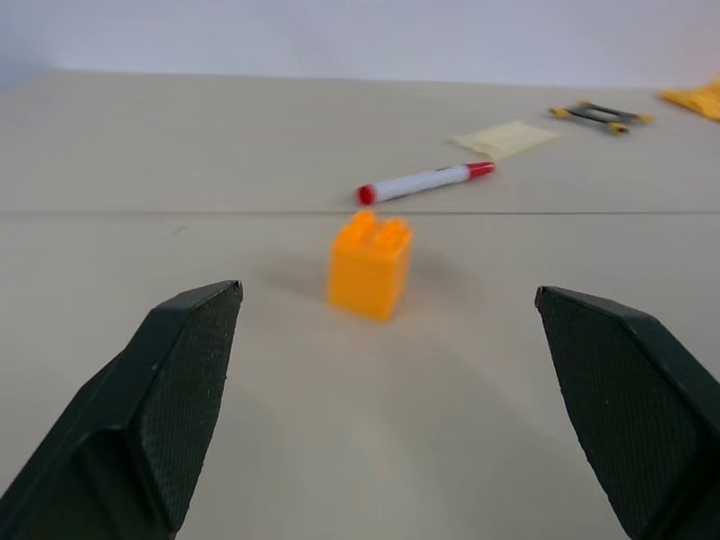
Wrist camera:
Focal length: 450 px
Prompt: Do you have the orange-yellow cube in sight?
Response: yep

